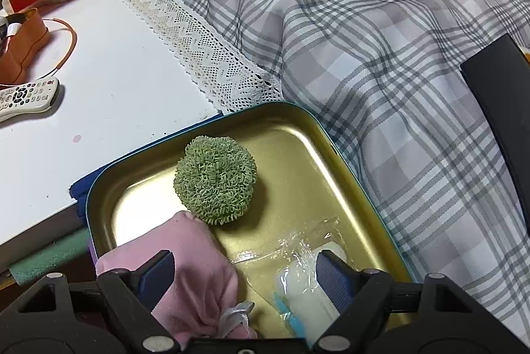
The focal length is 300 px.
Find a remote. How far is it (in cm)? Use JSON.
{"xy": [13, 100], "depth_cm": 27.8}
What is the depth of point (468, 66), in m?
0.195
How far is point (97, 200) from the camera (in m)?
0.220
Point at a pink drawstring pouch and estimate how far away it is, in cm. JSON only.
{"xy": [196, 277], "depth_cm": 17.0}
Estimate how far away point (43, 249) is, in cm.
27.1
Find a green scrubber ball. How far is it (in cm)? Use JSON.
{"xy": [215, 179], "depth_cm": 19.7}
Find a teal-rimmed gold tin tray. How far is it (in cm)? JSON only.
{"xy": [329, 149], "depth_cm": 23.2}
